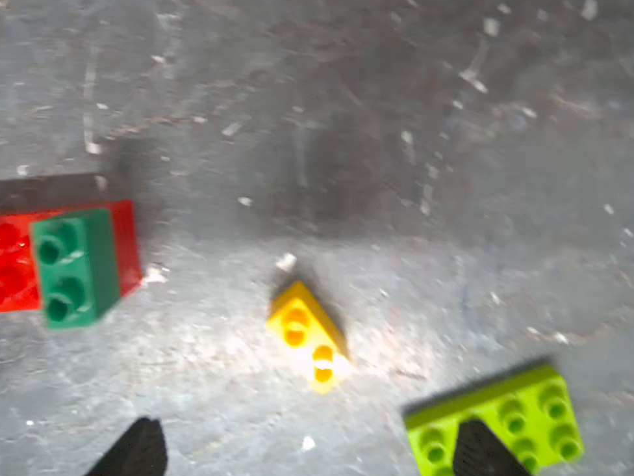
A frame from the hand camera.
**you're the gripper. is the dark-green brick at (76, 268) less than 4 centimeters from your fingertips?**
no

**How far does the arm still need to advance before the fingertips are even with the yellow brick at (309, 333)? Round it. Tell me briefly.**
The yellow brick at (309, 333): 5 centimeters.

**pointing line of jaws within 5 centimeters of the yellow brick at (309, 333)**
yes

